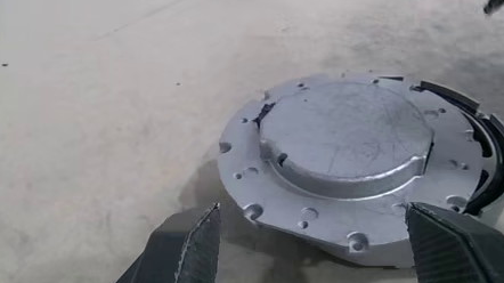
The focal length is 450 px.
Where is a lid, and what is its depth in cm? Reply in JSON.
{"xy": [348, 161], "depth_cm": 15.6}
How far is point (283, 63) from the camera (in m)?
0.302
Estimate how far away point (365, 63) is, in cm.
30.0
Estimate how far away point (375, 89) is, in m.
0.191
